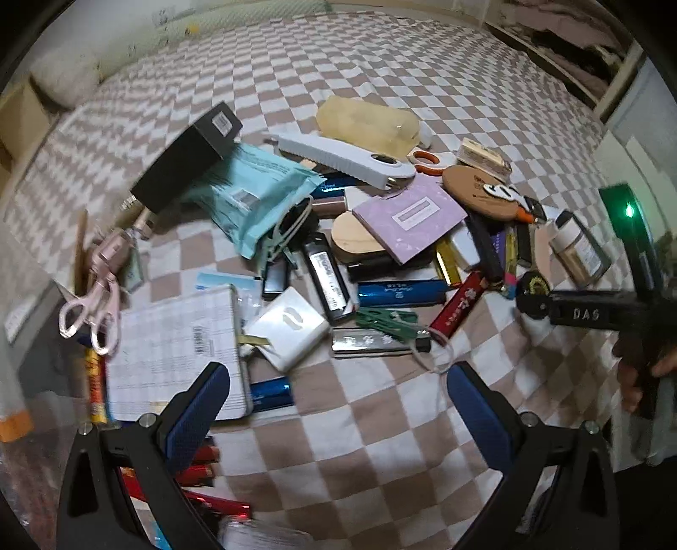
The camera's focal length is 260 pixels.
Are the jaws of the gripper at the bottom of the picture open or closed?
They are open
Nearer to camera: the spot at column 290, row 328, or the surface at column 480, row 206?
The spot at column 290, row 328.
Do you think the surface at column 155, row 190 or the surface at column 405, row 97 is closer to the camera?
That's the surface at column 155, row 190.
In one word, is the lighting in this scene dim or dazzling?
Dim
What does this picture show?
A pile of small household items, including scissors, a teal packet and a black box, lies on a brown-and-white checkered cloth in front of a gripper, while a hand holds another device at the right.
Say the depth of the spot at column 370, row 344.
About 19.5 centimetres.
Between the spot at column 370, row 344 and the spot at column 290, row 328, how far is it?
They're about 6.2 centimetres apart.
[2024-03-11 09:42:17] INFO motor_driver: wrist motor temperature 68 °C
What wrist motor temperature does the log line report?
68 °C
